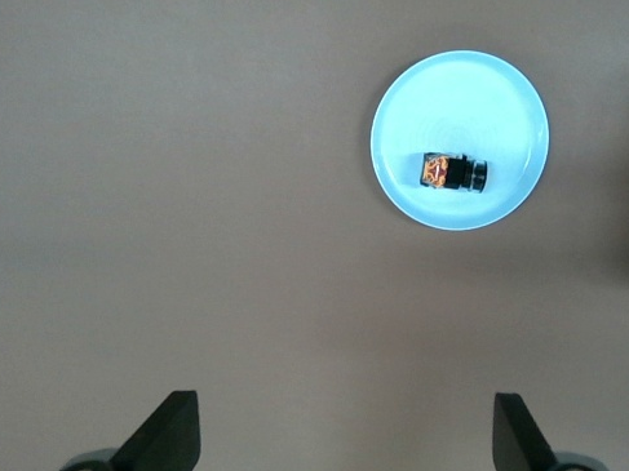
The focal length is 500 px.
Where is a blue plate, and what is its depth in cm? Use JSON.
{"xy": [460, 102], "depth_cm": 52.3}
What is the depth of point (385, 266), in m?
0.572
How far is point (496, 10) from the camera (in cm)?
50.6
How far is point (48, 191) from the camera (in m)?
0.553
